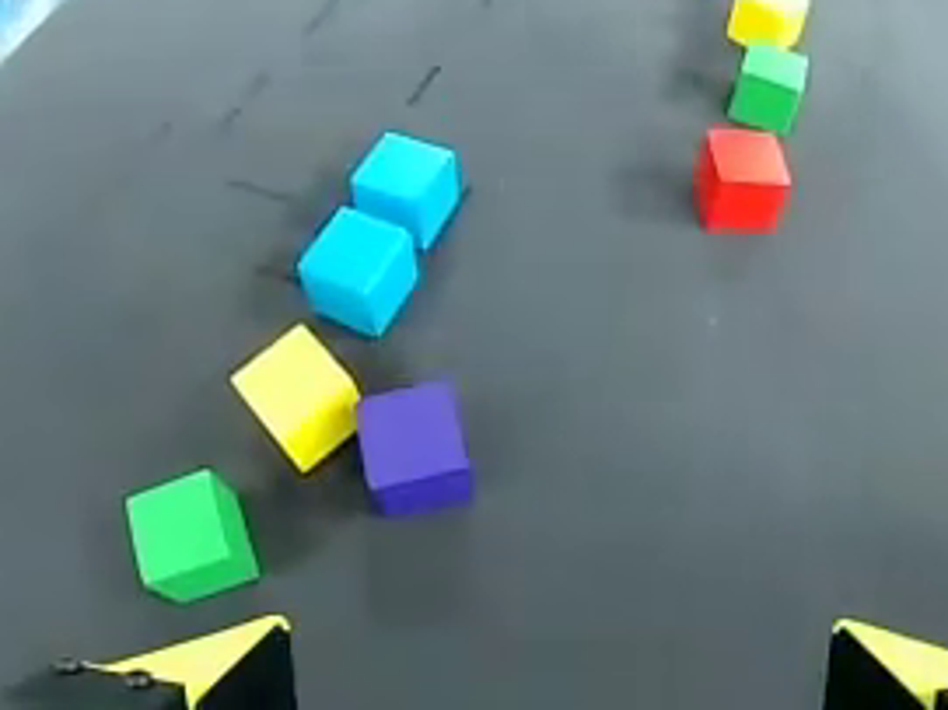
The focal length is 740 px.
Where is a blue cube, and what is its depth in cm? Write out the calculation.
Position in the image: (358, 267)
Opposite edges: (330, 315), (390, 225)
Size in the image = √((390 − 330)² + (315 − 225)²) = 108 px
Real size ≈ 3.8 cm
Distance from the camera = focal length × real size / size in the image = 740 × 3.8 / 108 = 26.0 cm
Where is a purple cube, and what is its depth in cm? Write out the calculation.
Position in the image: (411, 431)
Opposite edges: (365, 461), (464, 439)
Size in the image = √((464 − 365)² + (461 − 439)²) = 101 px
Real size ≈ 3.0 cm
Distance from the camera = focal length × real size / size in the image = 740 × 3.0 / 101 = 22.0 cm
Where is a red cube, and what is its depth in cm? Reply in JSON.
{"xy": [739, 173], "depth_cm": 27.4}
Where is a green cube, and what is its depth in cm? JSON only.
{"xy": [187, 522], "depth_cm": 19.7}
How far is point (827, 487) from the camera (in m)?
0.245
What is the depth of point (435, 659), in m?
0.211
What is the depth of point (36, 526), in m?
0.218
